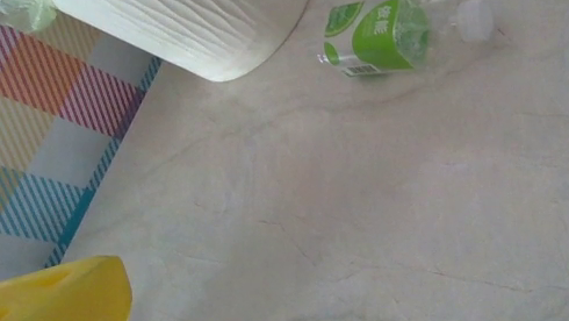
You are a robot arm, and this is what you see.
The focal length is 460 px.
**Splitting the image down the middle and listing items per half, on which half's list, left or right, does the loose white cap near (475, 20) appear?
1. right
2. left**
1

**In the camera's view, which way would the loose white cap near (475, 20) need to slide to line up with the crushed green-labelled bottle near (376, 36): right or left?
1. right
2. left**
2

